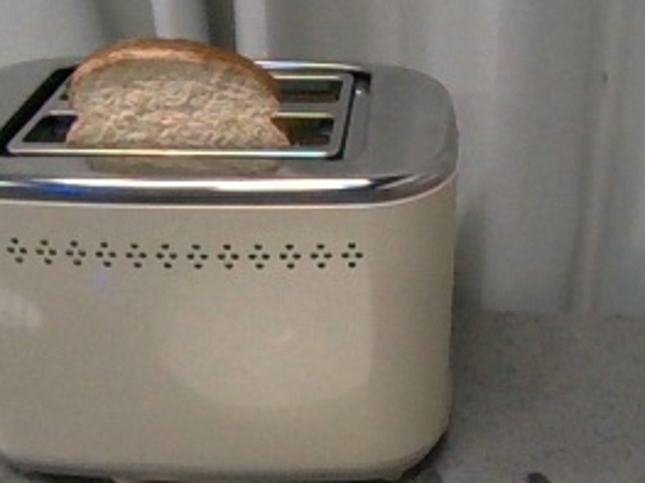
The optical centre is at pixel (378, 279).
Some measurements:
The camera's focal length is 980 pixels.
<question>I need the 3D location of the bread in the camera's coordinate frame (x right, y down, z forward). What is it in cm?</question>
<answer>-8.9, -8.0, 42.8</answer>
<question>Roughly where is the toaster relative to the camera, in cm? Use x right, y down, z forward for the axes and give x, y, z.</question>
<answer>-8.5, 0.7, 43.7</answer>
